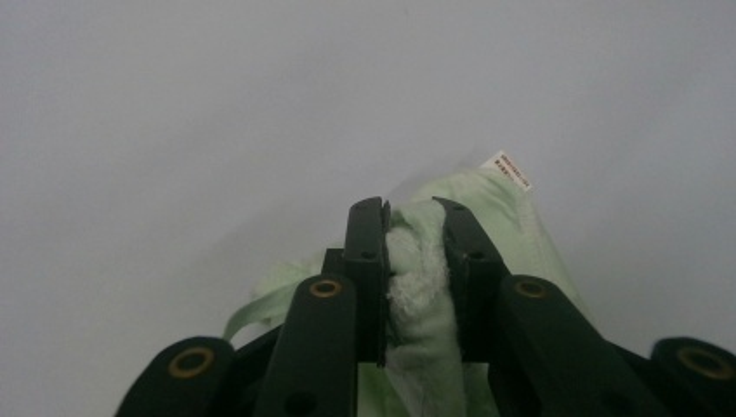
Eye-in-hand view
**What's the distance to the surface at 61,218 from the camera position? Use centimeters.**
The camera is 15.2 cm from the surface at 61,218.

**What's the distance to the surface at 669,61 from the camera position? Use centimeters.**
That's 20.7 cm.

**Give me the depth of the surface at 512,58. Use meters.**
Looks like 0.201 m.

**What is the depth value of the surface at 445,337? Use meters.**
It's about 0.079 m away.

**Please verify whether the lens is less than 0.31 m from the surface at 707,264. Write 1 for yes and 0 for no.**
1

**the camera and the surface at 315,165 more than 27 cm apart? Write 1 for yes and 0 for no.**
0

